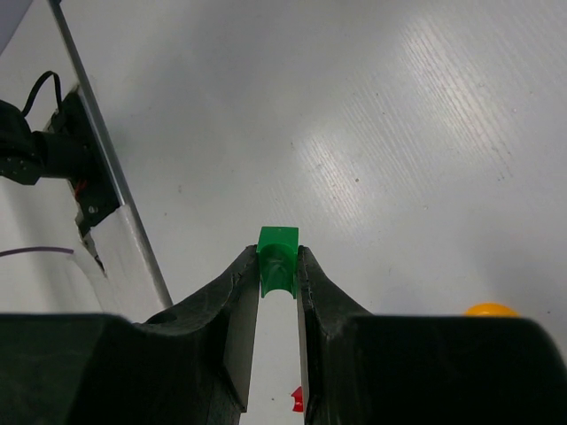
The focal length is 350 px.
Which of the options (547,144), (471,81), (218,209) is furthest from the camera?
(218,209)

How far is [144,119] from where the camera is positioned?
17.74 inches

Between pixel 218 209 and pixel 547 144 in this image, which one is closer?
pixel 547 144

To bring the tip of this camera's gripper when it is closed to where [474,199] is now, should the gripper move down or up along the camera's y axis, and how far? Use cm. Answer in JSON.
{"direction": "up", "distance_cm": 2.7}

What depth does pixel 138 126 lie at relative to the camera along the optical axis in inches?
17.99

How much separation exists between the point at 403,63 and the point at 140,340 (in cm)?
31.2

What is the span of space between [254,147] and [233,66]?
94 millimetres

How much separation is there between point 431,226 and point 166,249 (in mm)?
313

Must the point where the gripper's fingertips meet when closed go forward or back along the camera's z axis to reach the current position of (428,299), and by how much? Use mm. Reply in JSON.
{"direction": "forward", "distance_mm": 137}

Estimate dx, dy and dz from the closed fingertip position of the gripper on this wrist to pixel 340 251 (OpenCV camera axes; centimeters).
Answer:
(5.2, 2.0, 17.4)

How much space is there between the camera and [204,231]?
1.329 ft

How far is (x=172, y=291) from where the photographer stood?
17.09 inches

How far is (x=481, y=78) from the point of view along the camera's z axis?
0.263 metres

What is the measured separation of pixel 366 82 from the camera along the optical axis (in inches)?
12.09

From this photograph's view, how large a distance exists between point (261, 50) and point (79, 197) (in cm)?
34.9

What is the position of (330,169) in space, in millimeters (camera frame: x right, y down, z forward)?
(38, -38, 326)

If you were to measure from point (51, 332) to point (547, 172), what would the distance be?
29.7 cm

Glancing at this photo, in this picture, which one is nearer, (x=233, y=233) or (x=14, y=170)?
(x=233, y=233)

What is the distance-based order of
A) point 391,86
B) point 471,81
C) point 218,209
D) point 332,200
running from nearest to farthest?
point 471,81 < point 391,86 < point 332,200 < point 218,209

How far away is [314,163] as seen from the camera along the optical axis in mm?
333

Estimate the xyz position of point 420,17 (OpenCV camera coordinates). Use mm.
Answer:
(107, -159, 283)

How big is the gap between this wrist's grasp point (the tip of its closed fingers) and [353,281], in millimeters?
185

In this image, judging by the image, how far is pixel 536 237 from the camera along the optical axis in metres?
0.249

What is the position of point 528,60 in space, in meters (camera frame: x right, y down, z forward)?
(0.172, -0.109, 0.249)

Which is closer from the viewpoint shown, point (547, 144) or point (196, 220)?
point (547, 144)

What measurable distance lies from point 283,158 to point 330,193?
62 mm

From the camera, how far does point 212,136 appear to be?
1.297 feet
